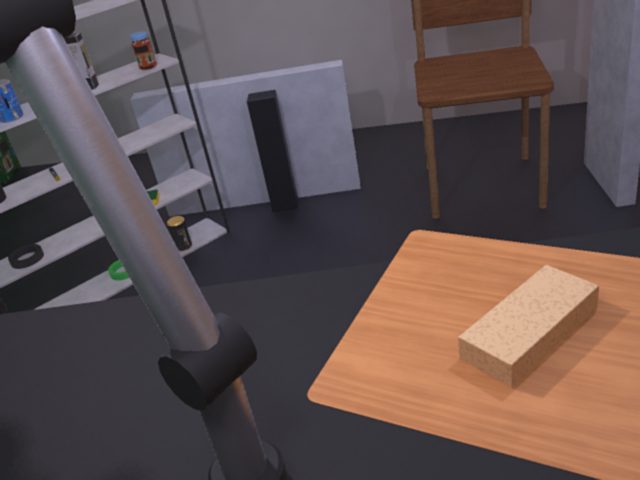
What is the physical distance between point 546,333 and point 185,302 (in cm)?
39.1

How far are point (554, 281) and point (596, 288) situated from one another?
0.045 m

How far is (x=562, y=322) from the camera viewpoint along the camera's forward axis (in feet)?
2.356

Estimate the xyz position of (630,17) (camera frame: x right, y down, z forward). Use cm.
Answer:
(92.3, -66.1, 200.2)

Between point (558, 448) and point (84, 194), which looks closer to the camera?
point (84, 194)

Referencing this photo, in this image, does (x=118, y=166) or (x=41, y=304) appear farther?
(x=41, y=304)

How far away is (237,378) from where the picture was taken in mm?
551

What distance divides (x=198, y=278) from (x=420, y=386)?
1.761 metres

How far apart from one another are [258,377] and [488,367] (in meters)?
0.254

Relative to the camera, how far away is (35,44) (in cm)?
43.9

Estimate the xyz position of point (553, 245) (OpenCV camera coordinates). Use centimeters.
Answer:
(30.5, 0.7, 87.9)

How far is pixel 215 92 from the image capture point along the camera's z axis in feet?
8.213

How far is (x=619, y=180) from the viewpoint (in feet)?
7.469

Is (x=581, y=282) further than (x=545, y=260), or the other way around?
(x=545, y=260)

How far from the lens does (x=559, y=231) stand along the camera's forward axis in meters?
2.273

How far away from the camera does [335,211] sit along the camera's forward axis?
2620 millimetres

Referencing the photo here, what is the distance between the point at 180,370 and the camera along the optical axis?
1.695 feet
